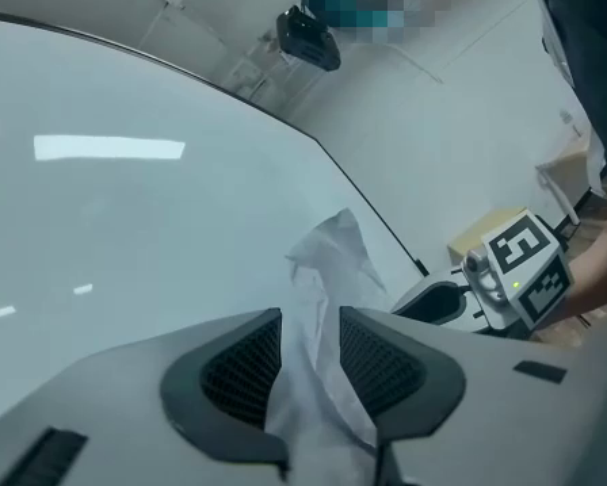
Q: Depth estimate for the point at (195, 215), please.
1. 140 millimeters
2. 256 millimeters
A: 1. 140 millimeters
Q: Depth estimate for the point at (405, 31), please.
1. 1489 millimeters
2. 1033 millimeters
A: 1. 1489 millimeters
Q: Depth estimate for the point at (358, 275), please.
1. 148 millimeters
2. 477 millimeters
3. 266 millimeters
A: 3. 266 millimeters
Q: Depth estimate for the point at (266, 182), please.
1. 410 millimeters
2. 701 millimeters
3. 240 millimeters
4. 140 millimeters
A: 3. 240 millimeters
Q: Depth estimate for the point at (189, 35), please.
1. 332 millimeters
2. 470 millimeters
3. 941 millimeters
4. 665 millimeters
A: 3. 941 millimeters
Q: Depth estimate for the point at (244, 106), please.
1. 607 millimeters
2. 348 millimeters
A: 2. 348 millimeters
